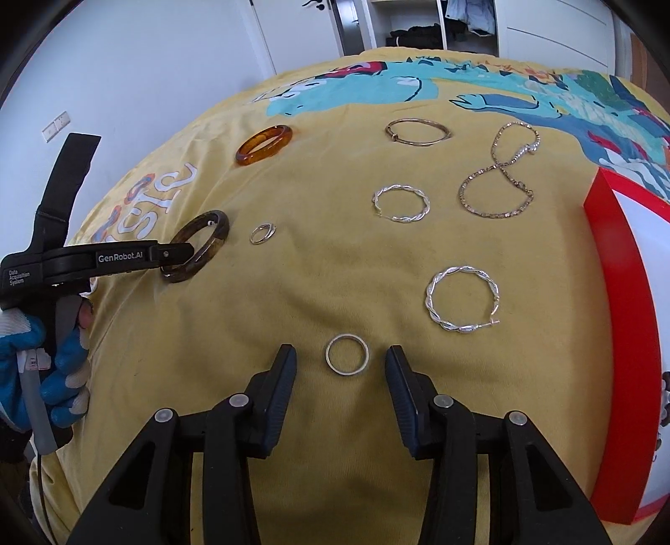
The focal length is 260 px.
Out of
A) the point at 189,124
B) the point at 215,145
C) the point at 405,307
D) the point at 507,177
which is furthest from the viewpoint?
the point at 189,124

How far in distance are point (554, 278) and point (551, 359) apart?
4.8 centimetres

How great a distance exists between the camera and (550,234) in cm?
12.1

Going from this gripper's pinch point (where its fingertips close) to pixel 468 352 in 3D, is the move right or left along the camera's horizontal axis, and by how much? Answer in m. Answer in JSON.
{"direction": "right", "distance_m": 0.055}

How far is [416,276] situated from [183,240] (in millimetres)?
198

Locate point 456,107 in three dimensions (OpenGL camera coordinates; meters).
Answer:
(0.145, 0.222, -0.242)

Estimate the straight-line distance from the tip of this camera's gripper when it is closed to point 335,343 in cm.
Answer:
1.4

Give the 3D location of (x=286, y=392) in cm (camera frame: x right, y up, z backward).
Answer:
(-2.0, -4.0, -9.1)

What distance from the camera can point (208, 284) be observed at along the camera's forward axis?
0.157m

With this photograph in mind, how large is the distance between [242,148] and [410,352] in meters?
0.307

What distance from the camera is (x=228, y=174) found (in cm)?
25.1

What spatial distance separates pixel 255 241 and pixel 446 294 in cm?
12.9

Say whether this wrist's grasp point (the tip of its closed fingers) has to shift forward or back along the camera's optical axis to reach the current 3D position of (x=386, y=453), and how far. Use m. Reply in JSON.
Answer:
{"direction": "back", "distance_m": 0.042}

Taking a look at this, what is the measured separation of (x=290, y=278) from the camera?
5.78 inches

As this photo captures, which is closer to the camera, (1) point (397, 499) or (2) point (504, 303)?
(1) point (397, 499)

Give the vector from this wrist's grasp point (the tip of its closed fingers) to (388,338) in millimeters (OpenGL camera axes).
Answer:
(21, 12, 14)

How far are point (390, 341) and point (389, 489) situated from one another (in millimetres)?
66

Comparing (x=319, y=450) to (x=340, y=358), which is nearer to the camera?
(x=319, y=450)

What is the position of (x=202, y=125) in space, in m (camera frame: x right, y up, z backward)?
(-0.338, 0.392, -0.475)

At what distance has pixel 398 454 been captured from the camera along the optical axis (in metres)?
0.086

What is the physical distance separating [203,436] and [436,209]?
170mm

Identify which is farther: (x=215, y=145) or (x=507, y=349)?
(x=215, y=145)

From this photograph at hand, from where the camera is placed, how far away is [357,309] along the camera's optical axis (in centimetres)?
12.7

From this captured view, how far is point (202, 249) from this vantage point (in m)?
0.176

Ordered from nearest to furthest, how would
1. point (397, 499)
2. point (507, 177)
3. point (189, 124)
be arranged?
1. point (397, 499)
2. point (507, 177)
3. point (189, 124)

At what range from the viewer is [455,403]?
0.069 metres

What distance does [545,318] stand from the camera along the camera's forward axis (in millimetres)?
98
